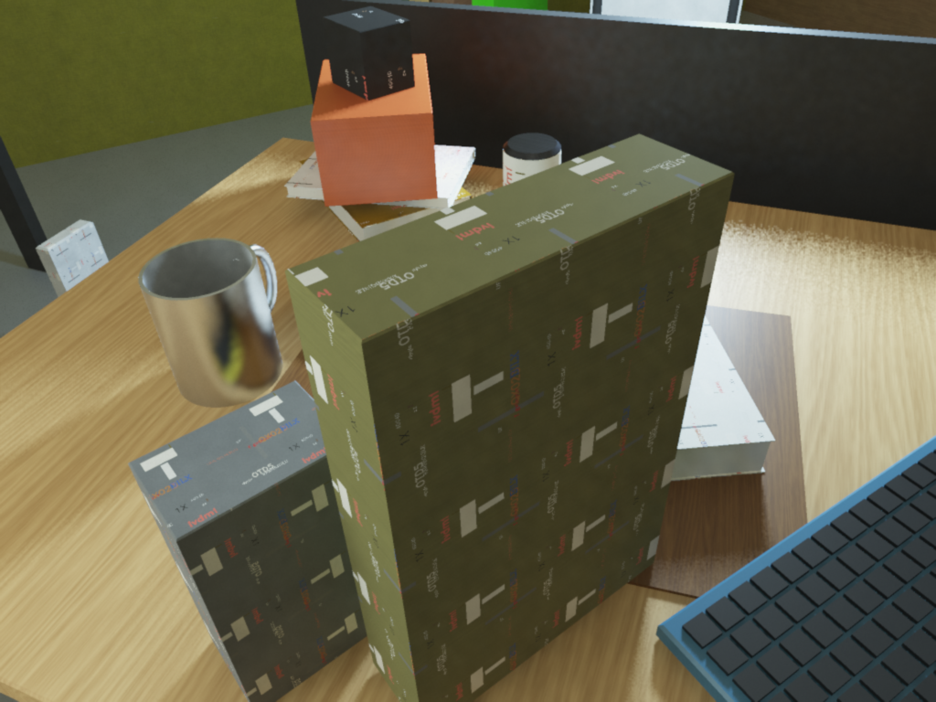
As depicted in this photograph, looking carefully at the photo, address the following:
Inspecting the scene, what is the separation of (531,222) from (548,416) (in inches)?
3.31

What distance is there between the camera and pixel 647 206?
0.946 ft

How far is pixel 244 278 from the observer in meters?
0.567

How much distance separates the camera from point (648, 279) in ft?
1.014

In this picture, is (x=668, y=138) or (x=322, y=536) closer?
(x=322, y=536)

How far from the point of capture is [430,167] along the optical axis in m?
0.778

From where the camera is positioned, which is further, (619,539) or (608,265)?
(619,539)

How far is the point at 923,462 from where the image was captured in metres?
0.522

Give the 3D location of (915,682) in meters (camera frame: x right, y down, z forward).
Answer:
(0.244, 0.181, 0.404)

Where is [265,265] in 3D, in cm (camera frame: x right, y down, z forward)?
(-17.9, -7.6, 65.6)

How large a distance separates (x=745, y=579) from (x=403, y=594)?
0.810 ft

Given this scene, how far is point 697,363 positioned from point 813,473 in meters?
0.115

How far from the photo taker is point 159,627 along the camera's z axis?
0.461 m

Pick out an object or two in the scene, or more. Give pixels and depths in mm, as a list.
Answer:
- box [369,52]: 746 mm

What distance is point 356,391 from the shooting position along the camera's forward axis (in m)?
0.251

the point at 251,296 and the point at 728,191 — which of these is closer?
the point at 728,191

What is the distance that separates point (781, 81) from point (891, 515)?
563 millimetres

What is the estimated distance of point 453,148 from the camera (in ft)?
2.956
